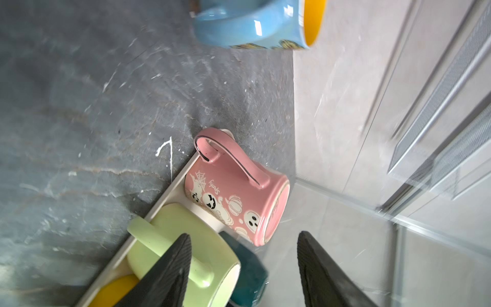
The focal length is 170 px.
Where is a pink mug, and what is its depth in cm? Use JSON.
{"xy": [233, 191], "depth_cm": 19.2}
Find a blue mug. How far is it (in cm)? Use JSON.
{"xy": [252, 23], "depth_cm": 12.5}
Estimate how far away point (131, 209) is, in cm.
18.1
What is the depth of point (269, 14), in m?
0.126
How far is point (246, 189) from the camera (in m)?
0.187
